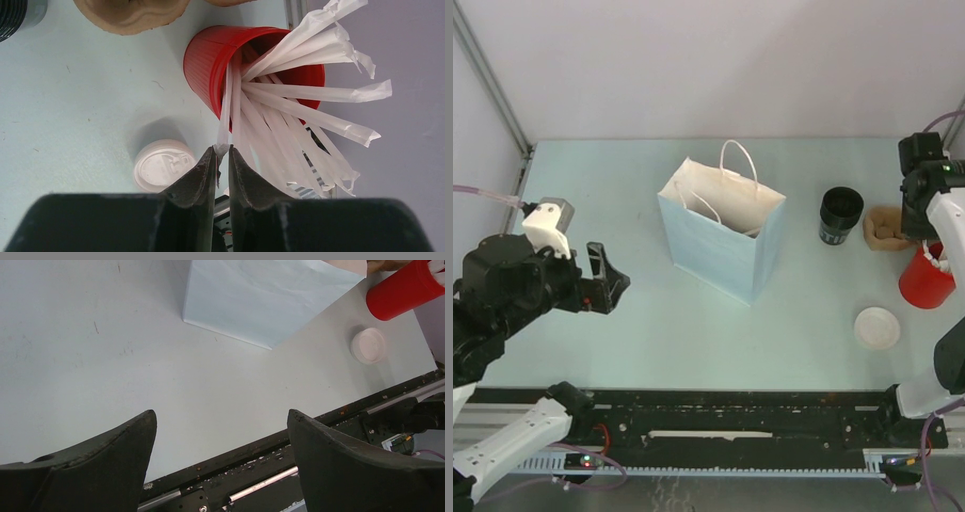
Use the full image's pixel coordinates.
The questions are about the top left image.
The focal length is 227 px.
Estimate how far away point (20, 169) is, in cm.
29.2
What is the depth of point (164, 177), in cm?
34.2
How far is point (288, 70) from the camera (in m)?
0.238
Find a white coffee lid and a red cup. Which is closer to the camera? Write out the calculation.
White coffee lid: at (160, 165), depth ≈ 32.9 cm
Red cup: at (210, 58), depth ≈ 19.9 cm
Depths: 19.9 < 32.9
Closer: red cup
